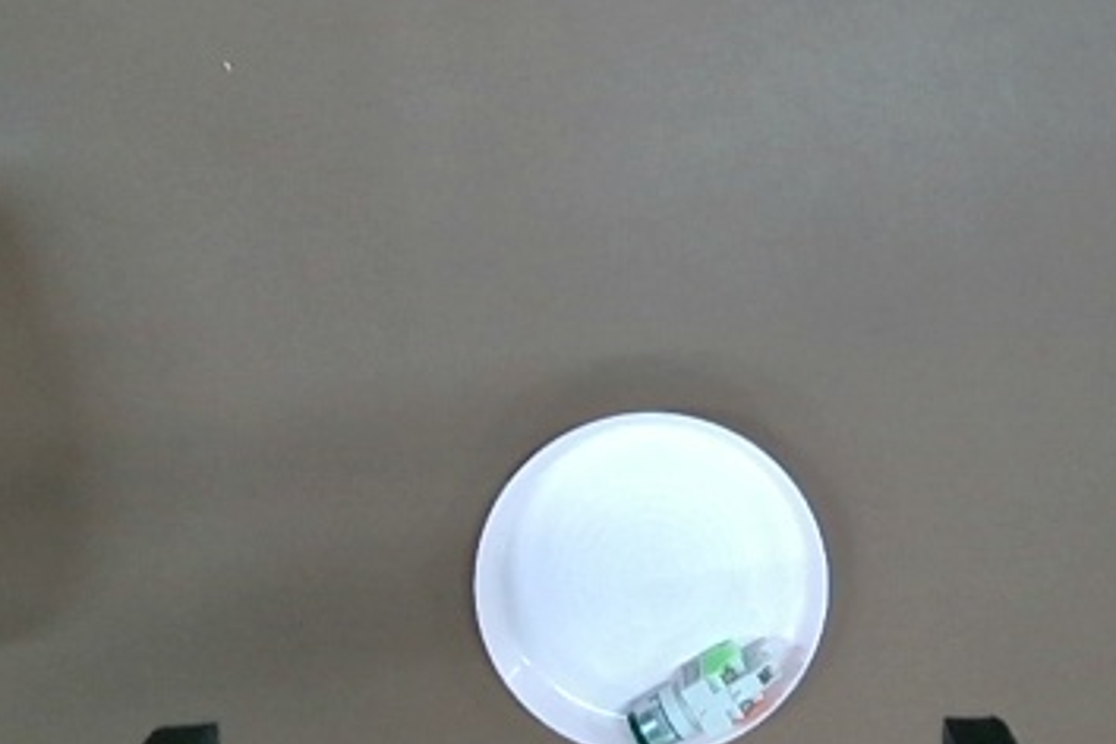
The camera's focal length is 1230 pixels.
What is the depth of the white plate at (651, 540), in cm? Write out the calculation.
Actual span ≈ 18.2 cm
Edge pixels: (486, 639), (810, 515)
Apparent span = √((810 − 486)² + (639 − 515)²) = 347 px
Depth = focal length × actual span ÷ apparent span = 1230 × 18.2 ÷ 347 = 64.5 cm
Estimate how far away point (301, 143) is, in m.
0.635
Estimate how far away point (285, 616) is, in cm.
65.2
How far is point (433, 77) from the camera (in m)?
0.633
